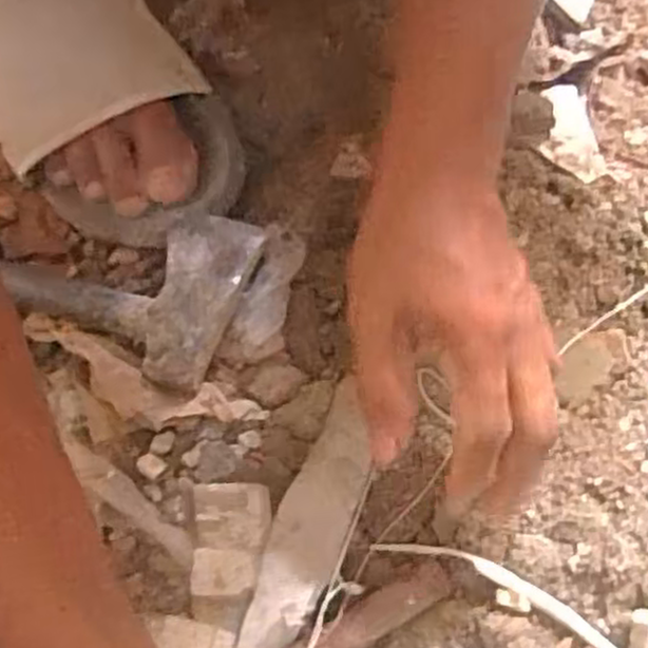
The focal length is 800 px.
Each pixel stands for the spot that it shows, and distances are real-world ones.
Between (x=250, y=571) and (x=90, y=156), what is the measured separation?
237mm

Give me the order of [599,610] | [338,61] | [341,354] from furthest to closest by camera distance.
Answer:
[338,61] → [341,354] → [599,610]

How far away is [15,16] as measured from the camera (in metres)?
0.45

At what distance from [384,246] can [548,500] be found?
0.15 m

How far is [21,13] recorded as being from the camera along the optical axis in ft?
1.47

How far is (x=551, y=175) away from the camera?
0.46 m

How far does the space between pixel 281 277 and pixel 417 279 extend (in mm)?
136

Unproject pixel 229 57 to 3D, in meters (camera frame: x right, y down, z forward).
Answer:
(-0.052, -0.148, 0.499)

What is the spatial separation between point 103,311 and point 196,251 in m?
0.06

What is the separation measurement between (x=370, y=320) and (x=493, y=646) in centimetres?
16.4

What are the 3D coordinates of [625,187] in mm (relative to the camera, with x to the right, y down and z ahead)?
(171, -74, 459)

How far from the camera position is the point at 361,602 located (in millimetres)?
356

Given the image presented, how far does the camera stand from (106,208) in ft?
1.50

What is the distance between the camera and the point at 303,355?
1.447 ft

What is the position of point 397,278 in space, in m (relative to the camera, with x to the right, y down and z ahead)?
(0.029, -0.016, 0.315)

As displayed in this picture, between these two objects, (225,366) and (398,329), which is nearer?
(398,329)

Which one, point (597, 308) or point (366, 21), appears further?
point (366, 21)

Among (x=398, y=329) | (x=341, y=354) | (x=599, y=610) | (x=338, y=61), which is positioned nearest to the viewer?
(x=398, y=329)

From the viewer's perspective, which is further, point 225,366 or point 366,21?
point 366,21

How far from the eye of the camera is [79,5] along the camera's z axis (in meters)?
0.46

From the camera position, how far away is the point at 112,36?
45.9cm

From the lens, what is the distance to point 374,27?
508mm

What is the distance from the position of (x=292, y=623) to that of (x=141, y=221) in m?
0.23
